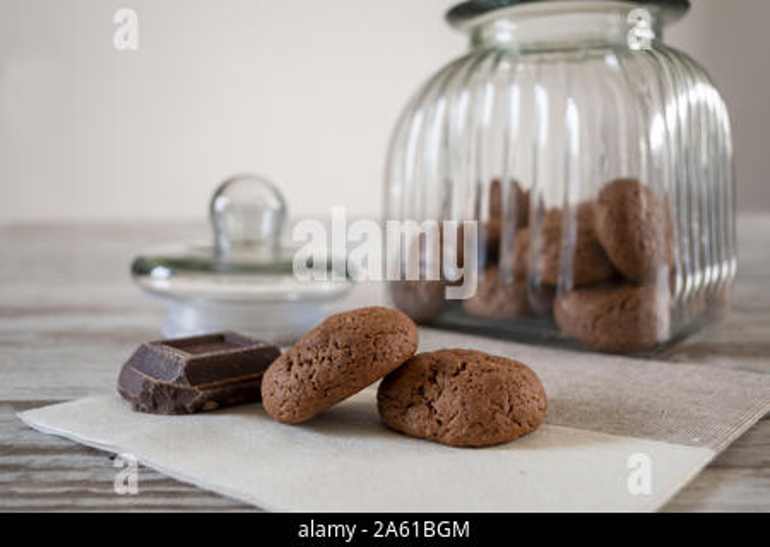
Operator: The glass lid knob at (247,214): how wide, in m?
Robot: 0.036 meters.
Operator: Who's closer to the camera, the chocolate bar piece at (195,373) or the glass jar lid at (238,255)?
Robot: The chocolate bar piece.
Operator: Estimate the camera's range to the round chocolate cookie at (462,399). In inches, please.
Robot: 17.3 inches.
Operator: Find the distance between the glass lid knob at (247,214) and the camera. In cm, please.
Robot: 61.5 centimeters.
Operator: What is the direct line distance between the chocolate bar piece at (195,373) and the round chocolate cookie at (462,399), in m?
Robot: 0.098 meters.
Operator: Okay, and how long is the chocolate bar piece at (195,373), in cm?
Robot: 5.8 centimeters.
